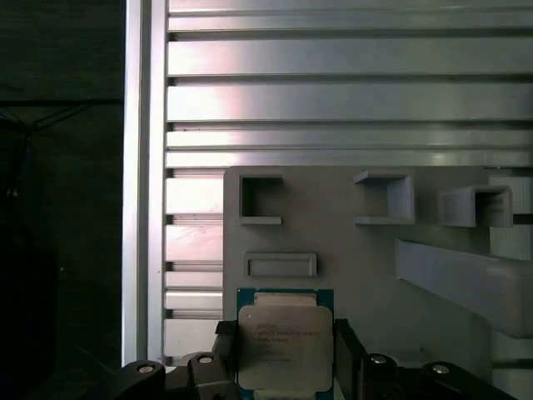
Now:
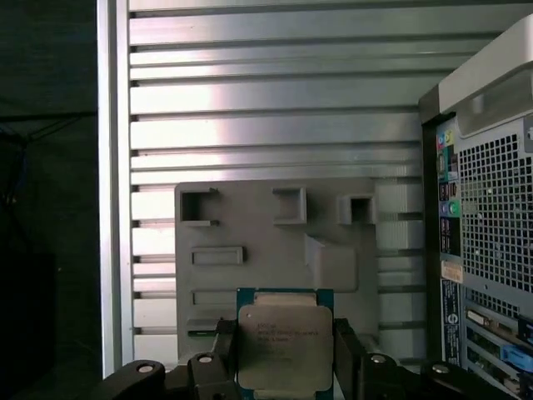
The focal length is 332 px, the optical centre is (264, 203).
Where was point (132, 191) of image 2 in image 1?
[166, 176]
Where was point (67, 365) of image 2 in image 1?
[67, 372]
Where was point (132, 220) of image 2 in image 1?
[165, 214]
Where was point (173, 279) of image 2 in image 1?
[219, 294]
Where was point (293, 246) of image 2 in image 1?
[380, 254]
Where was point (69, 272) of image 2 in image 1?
[72, 272]
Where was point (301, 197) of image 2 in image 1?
[407, 187]
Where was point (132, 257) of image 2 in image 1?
[165, 263]
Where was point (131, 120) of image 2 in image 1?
[167, 84]
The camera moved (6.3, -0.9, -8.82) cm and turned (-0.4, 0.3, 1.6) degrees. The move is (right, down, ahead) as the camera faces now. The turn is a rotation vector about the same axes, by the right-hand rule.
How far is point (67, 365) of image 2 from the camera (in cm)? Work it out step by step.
In image 1: (67, 372)
Lens distortion: small
Corrected for the turn = (67, 372) rotated by (0.4, -0.3, -1.6) degrees = (70, 375)
Parallax in y = 375 − 365 = 10 px
Pixels from centre = 375 − 203 = 172 px
Depth = (focal length × move down − pixels from centre × move ahead) / parallax = (332 × (-0.9) − 172 × (-8.82)) / 10 = (-298.8 − (-1517.04)) / 10 = 1218.24 / 10 = 121.8 cm
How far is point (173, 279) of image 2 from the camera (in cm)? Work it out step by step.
In image 1: (219, 294)
Lens distortion: small
Corrected for the turn = (219, 294) rotated by (0.4, -0.3, -1.6) degrees = (220, 293)
Parallax in x = 220 − 173 = 47 px
Pixels from centre = 220 − 264 = -44 px
Depth = (focal length × move right − pixels from centre × move ahead) / parallax = (332 × 6.3 − (-44) × (-8.82)) / 47 = (2091.6 − 388.08) / 47 = 1703.52 / 47 = 36.2 cm
